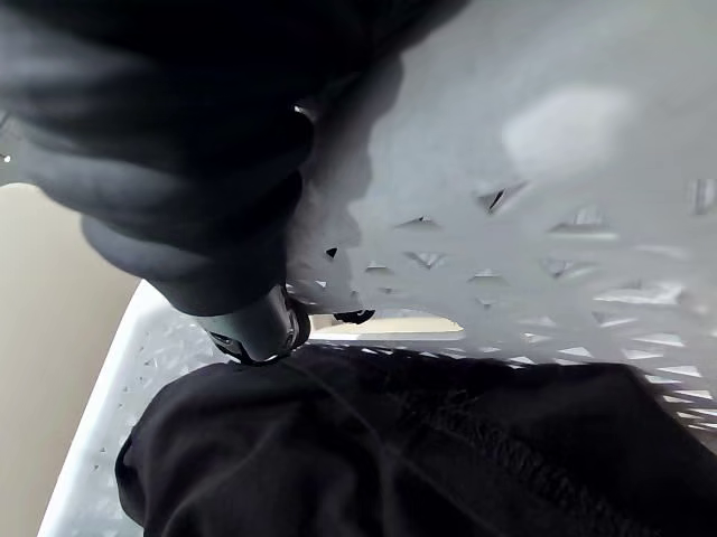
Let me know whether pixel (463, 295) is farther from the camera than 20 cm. No.
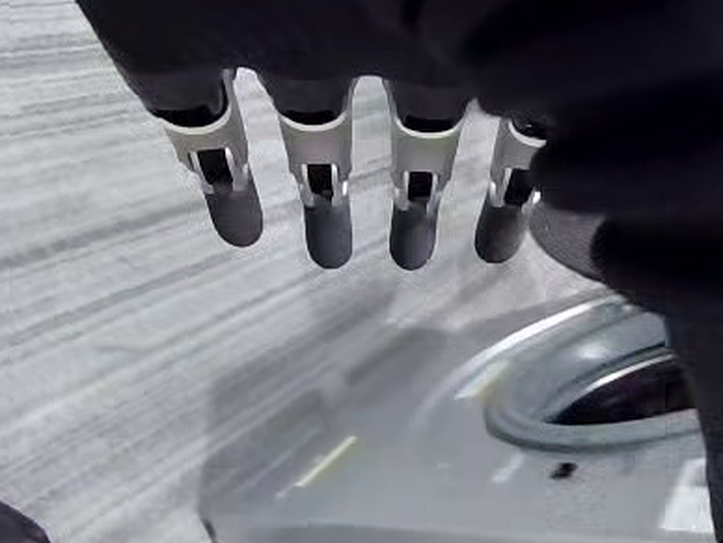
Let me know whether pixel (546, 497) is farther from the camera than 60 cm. No.
